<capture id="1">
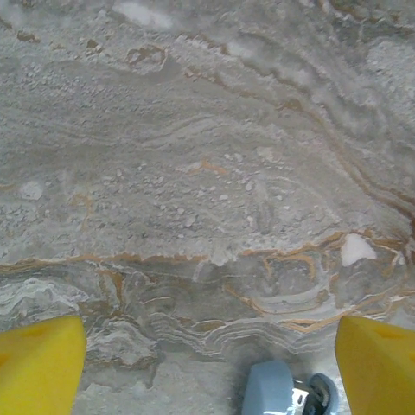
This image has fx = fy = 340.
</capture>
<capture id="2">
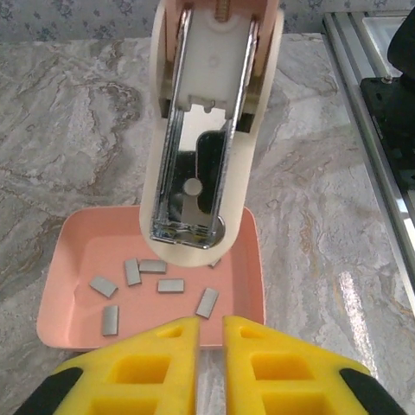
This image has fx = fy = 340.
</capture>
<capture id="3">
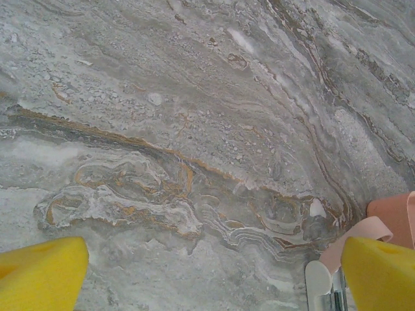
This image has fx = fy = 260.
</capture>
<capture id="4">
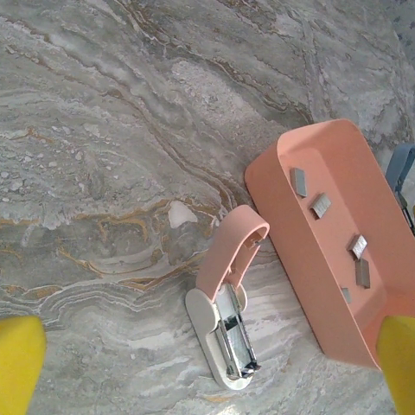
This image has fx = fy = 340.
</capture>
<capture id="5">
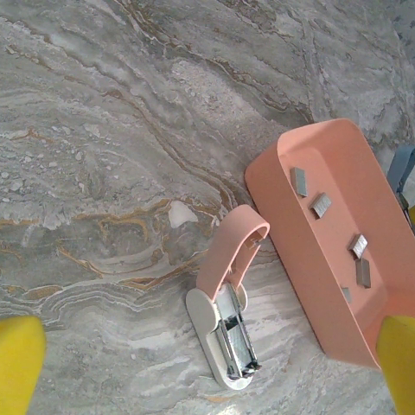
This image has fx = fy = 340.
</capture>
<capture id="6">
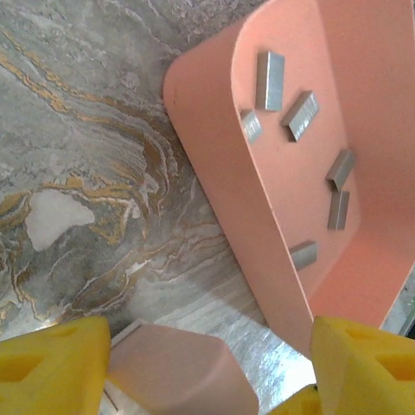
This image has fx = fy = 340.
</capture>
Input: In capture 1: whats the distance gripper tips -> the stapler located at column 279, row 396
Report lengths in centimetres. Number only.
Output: 8.8
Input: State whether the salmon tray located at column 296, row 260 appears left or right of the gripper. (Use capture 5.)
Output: right
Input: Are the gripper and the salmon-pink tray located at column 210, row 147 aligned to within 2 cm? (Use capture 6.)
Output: No
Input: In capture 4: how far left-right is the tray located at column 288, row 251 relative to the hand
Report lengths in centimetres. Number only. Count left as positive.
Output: -5.7
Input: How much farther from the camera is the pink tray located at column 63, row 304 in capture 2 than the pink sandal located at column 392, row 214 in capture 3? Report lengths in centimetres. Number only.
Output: 6.3
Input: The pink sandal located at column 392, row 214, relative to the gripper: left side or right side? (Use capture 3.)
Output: right
